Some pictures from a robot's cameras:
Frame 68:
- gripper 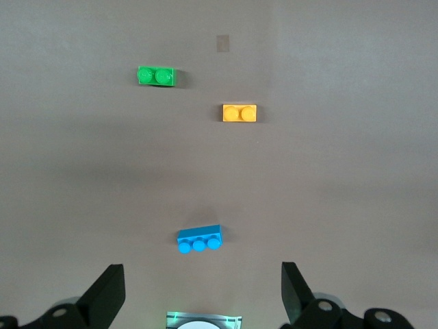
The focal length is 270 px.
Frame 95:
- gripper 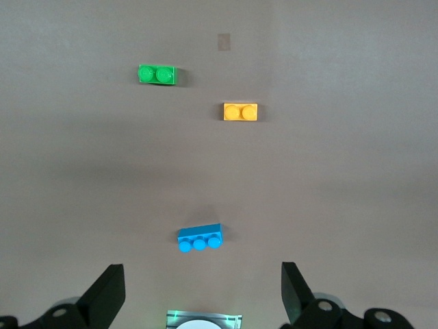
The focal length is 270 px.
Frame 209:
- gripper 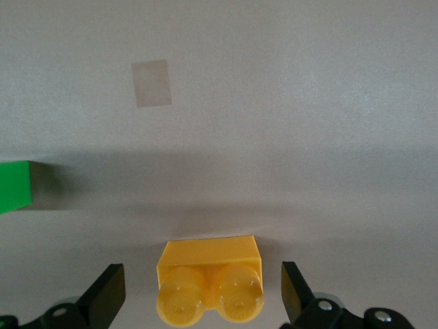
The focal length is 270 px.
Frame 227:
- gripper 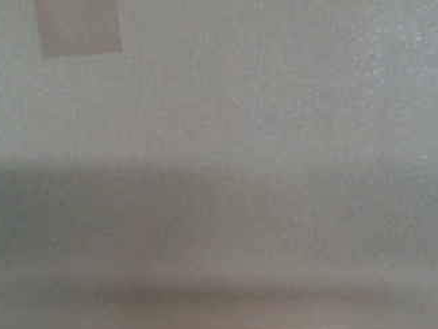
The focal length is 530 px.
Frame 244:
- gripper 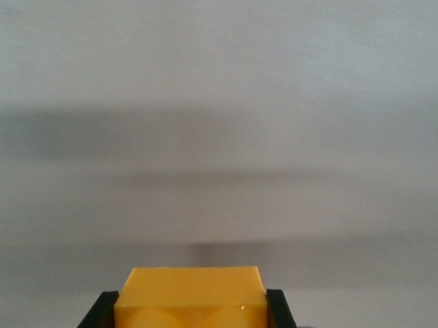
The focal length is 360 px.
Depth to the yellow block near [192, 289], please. approx. 16 cm
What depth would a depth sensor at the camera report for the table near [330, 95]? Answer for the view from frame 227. approx. 16 cm
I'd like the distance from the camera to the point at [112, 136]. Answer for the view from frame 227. approx. 16 cm
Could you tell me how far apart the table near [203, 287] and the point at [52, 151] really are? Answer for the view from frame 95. approx. 47 cm
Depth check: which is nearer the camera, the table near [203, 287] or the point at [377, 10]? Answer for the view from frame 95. the point at [377, 10]
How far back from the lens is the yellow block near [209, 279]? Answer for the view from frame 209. approx. 16 cm
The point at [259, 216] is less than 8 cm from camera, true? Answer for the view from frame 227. no
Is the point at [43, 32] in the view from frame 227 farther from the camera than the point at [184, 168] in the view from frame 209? no
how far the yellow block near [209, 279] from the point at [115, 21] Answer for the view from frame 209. approx. 17 cm
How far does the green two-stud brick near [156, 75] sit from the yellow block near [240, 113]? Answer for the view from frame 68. approx. 16 cm
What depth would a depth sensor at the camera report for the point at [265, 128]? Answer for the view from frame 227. approx. 16 cm
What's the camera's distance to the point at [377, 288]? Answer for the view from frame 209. approx. 20 cm
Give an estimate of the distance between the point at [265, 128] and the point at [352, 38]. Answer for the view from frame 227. approx. 4 cm
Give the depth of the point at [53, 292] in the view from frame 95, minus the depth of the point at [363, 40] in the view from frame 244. 48 cm
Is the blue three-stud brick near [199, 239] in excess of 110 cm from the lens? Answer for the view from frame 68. no
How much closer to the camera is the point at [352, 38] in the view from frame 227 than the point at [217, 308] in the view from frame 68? 52 cm
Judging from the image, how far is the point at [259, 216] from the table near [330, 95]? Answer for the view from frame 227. approx. 4 cm
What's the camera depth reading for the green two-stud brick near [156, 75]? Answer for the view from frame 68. approx. 47 cm
